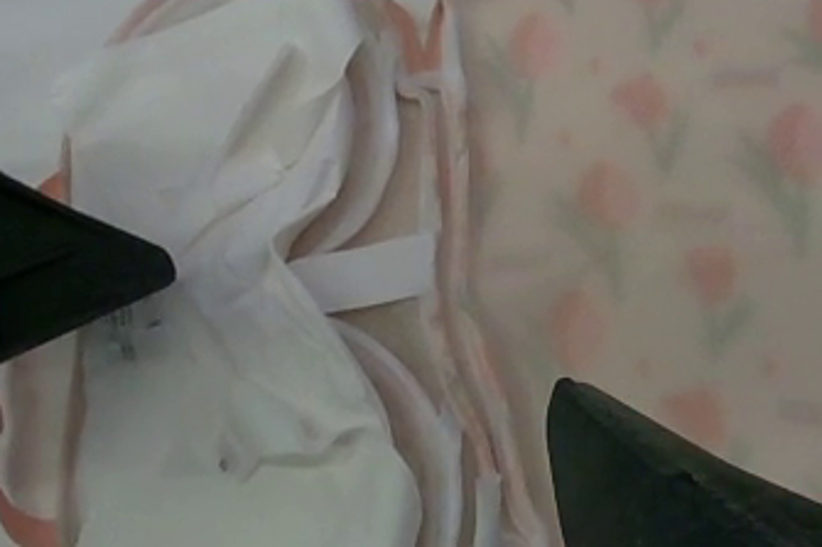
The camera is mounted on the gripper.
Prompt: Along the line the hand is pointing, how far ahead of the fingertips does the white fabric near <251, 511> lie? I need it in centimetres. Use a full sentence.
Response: Ignoring sideways offset, the white fabric near <251, 511> is ahead of the fingertips along the approach axis by 7.5cm.

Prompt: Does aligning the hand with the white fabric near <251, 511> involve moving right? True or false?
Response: False

